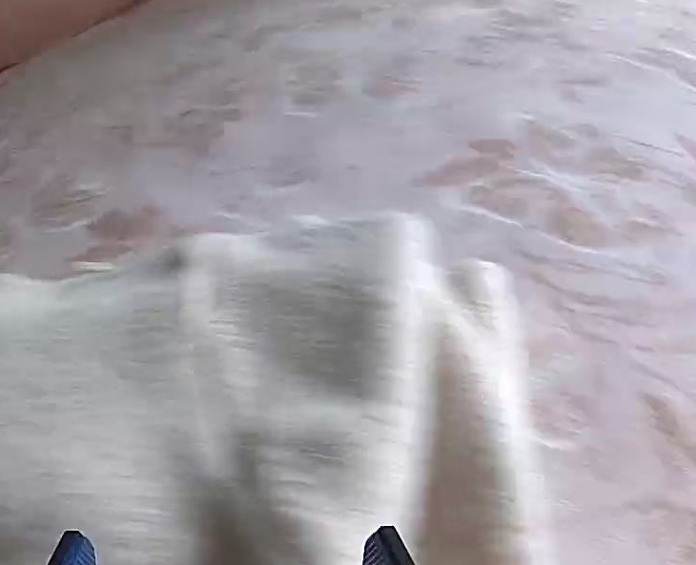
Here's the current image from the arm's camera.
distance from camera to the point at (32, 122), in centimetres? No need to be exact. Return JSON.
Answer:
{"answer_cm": 56}
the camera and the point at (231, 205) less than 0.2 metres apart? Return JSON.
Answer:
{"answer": false}
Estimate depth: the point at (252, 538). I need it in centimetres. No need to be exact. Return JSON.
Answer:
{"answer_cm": 14}
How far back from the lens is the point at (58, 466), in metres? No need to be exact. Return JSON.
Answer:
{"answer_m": 0.17}
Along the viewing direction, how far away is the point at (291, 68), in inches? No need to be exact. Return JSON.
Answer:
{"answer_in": 20}
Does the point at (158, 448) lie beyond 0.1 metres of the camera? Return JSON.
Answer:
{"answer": true}
